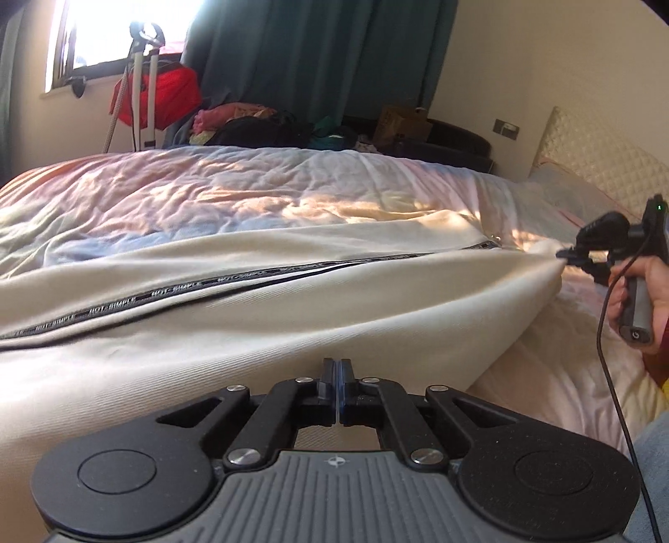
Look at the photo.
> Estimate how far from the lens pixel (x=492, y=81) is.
approximately 1.34 m
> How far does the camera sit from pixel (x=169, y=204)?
approximately 0.38 m
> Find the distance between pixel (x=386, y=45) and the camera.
approximately 1.41 m
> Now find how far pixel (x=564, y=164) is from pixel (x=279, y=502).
approximately 1.57 m
